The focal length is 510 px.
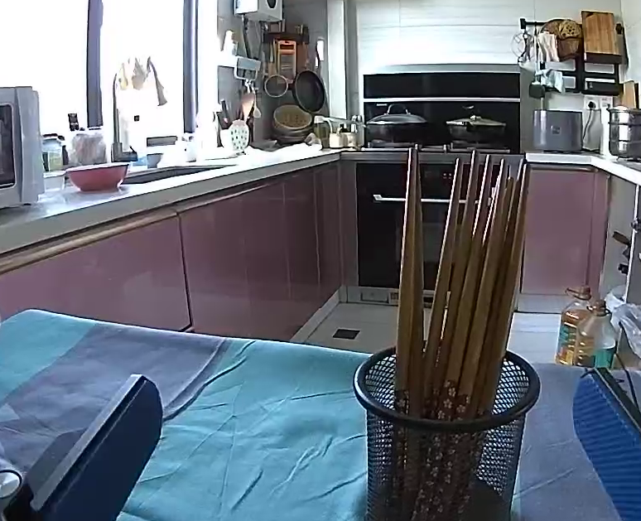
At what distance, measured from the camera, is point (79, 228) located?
2.917 ft

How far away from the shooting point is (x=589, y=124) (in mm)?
2262

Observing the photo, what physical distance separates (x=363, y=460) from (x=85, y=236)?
2.578 feet

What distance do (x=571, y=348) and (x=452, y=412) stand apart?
168.8 cm

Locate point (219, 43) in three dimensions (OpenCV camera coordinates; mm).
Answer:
(-501, -1028, 2253)

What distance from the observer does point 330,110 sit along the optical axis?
2.837 m

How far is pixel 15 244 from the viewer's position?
745 mm

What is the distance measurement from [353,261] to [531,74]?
1.381m

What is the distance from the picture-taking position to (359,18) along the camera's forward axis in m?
2.691

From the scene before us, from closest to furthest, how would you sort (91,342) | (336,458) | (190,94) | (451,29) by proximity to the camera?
(336,458)
(91,342)
(190,94)
(451,29)

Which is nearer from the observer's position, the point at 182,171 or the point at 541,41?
the point at 182,171

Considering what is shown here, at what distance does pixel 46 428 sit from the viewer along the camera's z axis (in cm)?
33.8

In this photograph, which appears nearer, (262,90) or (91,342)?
(91,342)

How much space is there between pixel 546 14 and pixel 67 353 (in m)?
2.801

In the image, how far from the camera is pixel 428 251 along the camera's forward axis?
238.1 centimetres

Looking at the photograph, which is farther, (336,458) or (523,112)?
(523,112)

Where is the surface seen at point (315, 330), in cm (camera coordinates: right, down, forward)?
(-2.2, 31.2, 224.8)

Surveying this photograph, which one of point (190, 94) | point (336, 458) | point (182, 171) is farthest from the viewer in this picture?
point (190, 94)

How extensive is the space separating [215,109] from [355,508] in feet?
7.431

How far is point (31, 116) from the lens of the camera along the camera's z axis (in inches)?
35.16

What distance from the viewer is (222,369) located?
16.86 inches

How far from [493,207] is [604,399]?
191 mm

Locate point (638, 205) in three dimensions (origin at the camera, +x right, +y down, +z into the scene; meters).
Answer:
(1.054, -0.178, 1.456)
